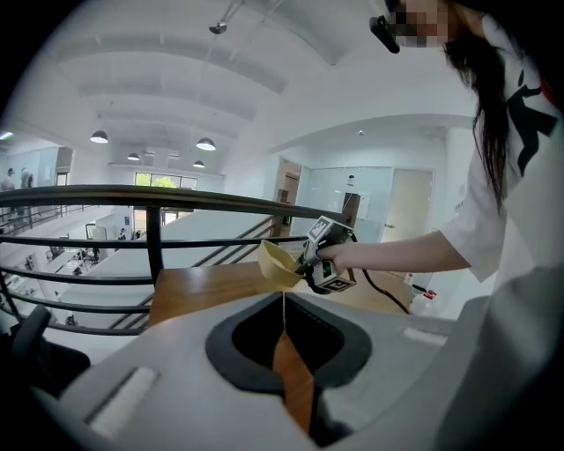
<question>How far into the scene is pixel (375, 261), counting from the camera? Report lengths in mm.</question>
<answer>205</answer>
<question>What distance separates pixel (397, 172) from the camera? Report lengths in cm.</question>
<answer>230.6</answer>
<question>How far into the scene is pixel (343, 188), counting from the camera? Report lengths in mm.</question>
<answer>3328</answer>
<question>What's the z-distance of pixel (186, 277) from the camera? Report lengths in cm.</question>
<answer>37.3</answer>
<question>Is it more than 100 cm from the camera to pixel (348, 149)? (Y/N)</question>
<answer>Y</answer>
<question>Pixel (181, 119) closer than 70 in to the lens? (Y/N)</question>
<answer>N</answer>
